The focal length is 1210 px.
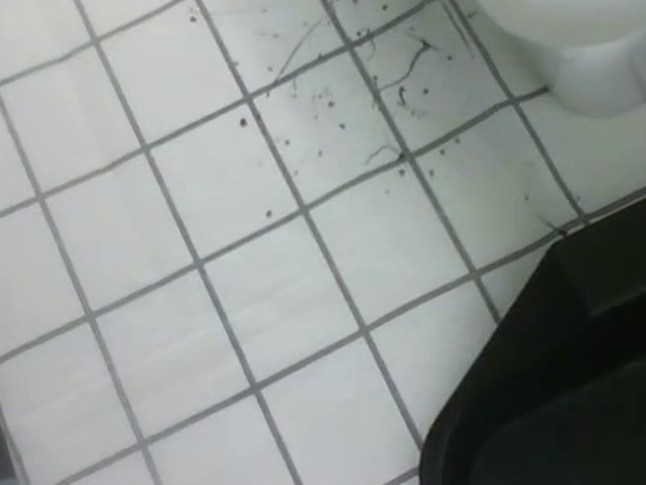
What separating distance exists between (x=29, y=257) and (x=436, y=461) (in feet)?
0.525

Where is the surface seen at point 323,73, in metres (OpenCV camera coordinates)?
(0.000, -0.059, 0.424)

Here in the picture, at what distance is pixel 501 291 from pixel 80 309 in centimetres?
14.2

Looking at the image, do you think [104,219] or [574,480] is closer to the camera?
[574,480]

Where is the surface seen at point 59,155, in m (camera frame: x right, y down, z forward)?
(-0.093, -0.031, 0.433)

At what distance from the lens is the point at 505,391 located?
35.9 centimetres

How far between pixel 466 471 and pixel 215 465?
8.0 cm

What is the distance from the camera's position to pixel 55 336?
410mm

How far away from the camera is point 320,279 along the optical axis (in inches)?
15.72

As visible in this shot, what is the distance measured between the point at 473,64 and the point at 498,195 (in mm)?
49

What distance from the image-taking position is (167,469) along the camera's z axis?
388 mm

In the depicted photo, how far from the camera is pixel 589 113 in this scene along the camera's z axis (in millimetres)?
394

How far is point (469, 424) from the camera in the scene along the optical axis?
36.1 centimetres

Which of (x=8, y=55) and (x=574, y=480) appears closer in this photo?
(x=574, y=480)

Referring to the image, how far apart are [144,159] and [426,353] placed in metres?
0.123

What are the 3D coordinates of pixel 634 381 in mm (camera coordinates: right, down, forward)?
(96, 43, 367)

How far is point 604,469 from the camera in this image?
1.183 ft

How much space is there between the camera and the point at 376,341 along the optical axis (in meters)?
0.388

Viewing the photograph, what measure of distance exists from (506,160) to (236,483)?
13.7 centimetres

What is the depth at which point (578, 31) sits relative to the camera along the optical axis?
25.7 centimetres

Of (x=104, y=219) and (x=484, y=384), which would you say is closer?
(x=484, y=384)
